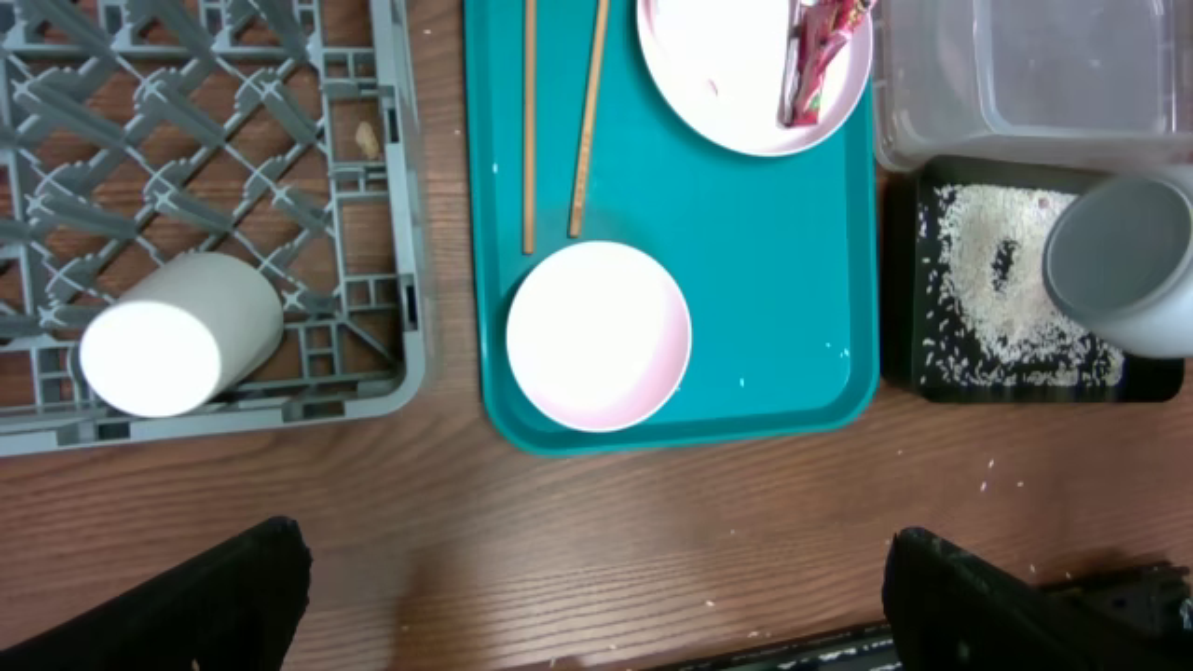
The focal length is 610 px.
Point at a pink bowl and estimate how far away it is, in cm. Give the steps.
Location: (599, 332)
Edges: (599, 243), (599, 431)
Size in the image = 431 - 243 = 188 px
Physical size ≈ 11.9 cm
Distance = focal length * physical size / size in the image = 610 * 11.9 / 188 = 38.6 cm
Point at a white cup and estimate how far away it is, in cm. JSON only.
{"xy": [189, 332], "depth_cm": 27.2}
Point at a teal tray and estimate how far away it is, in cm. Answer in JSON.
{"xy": [755, 226], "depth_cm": 45.6}
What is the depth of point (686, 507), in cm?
45.3
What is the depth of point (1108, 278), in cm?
34.9
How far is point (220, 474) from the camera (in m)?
0.38
